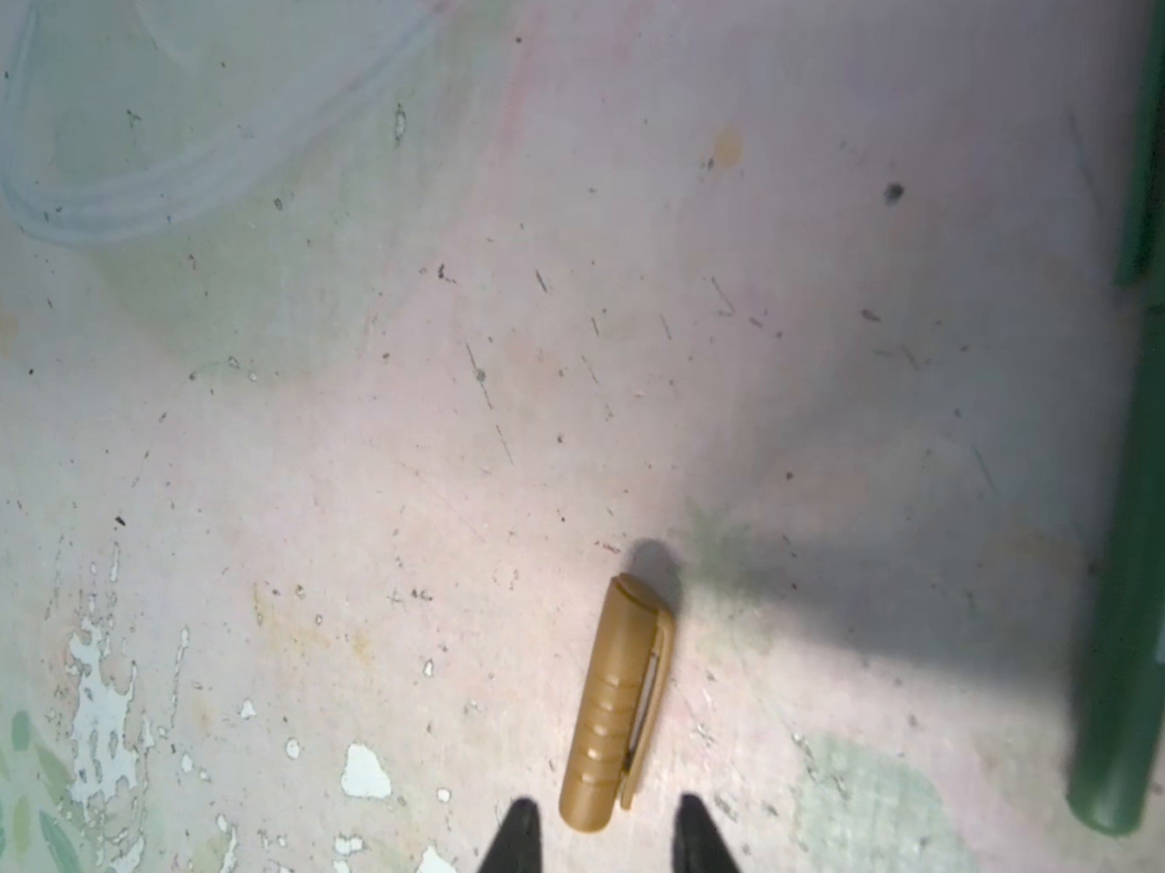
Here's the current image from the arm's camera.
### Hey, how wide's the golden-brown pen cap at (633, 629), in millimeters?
18 mm

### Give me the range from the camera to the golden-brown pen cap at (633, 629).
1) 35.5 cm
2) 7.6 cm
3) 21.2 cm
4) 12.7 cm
4

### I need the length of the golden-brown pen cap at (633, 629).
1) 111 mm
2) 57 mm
2

